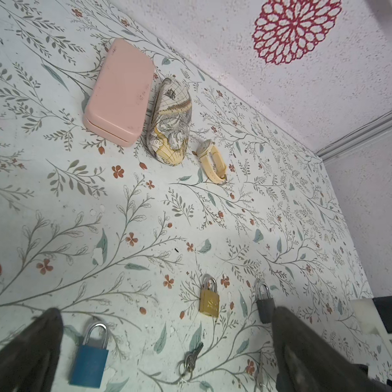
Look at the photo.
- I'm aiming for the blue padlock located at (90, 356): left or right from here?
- Left.
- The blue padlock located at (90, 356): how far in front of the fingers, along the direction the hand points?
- 4 centimeters.
